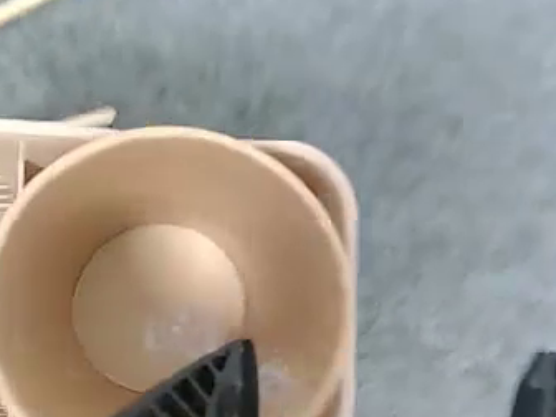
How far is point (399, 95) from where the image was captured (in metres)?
0.351

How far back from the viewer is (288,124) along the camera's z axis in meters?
0.335

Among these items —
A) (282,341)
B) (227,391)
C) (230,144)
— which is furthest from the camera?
(282,341)

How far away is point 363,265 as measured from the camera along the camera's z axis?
0.338m

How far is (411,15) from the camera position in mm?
357

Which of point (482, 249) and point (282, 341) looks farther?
point (482, 249)

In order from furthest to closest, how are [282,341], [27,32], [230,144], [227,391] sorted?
[27,32] > [282,341] > [230,144] > [227,391]

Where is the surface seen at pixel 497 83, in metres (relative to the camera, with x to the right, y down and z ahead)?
(0.108, -0.062, 0.366)

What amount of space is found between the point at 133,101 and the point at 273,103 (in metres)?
0.061

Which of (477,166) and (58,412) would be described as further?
(477,166)

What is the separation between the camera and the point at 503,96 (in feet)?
1.204

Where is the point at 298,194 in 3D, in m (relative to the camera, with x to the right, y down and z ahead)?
(0.004, -0.003, 0.149)

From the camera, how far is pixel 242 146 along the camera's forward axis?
0.147 meters

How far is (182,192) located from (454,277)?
20.0 cm

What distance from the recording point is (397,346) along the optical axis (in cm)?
33.8

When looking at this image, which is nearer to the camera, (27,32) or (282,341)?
(282,341)

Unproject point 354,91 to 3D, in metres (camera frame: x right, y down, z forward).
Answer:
(0.036, -0.054, 0.345)

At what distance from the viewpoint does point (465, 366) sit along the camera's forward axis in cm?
34.5

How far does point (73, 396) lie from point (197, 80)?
0.595 ft

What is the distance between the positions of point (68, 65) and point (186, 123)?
2.03 inches

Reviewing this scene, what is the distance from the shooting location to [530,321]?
35.7 centimetres

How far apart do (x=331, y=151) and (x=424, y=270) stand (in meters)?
0.071

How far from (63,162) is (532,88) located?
28.8 cm
